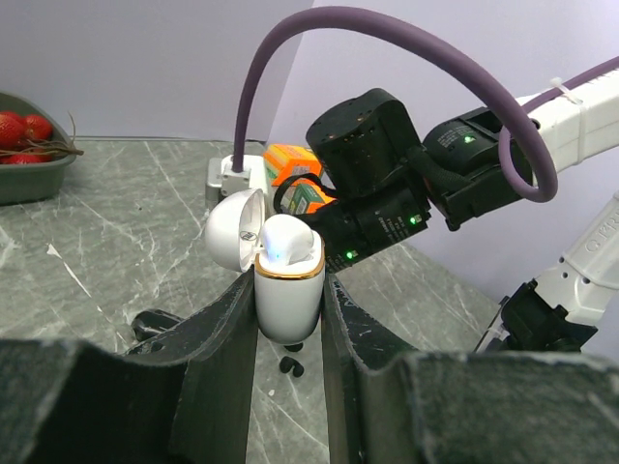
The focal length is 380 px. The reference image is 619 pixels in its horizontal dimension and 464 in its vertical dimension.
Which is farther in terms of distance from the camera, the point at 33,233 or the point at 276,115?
the point at 276,115

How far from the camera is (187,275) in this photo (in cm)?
47.7

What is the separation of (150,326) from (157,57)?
1.899 feet

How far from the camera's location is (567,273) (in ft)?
1.353

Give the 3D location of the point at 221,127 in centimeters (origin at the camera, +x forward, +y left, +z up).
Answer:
(93.1, 21.5, 26.5)

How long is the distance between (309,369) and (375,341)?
36.1cm

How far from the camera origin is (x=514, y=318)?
45.9 cm

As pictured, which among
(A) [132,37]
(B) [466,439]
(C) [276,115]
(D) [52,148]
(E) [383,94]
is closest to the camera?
(B) [466,439]

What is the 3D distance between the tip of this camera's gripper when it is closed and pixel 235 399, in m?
0.062

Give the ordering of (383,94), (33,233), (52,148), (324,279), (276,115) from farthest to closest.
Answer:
(276,115)
(52,148)
(33,233)
(383,94)
(324,279)

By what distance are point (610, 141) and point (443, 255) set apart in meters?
0.533

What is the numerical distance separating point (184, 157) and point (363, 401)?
0.789m

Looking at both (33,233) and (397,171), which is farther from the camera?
(33,233)

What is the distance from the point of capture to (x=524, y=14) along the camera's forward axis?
2.111ft

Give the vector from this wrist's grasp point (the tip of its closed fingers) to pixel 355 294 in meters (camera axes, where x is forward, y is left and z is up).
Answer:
(0.426, -0.077, -0.073)

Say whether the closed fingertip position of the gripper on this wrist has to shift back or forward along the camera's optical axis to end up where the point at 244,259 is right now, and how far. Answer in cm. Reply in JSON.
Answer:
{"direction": "back", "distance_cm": 1.9}

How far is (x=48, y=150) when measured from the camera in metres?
0.488

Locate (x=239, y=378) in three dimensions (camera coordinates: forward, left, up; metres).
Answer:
(0.098, 0.018, -0.037)

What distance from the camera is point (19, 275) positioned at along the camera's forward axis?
0.385m

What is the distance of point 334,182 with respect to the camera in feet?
0.932

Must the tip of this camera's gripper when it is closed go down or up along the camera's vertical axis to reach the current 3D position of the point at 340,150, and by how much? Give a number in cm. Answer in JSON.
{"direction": "up", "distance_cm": 7.5}

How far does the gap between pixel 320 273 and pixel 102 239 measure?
444 millimetres

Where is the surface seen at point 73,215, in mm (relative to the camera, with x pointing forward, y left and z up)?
(495, 309, 26)

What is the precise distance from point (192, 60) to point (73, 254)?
0.514 m

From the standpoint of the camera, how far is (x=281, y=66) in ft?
3.098

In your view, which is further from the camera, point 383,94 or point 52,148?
point 52,148

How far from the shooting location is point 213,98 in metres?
0.865
